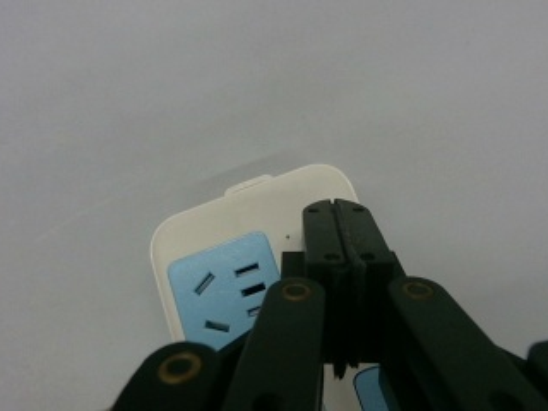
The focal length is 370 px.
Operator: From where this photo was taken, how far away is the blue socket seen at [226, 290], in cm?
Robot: 11.8 cm
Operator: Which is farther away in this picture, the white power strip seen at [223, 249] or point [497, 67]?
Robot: point [497, 67]
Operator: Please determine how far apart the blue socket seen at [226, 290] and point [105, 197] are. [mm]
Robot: 79 mm
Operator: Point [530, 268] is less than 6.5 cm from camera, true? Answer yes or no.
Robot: no
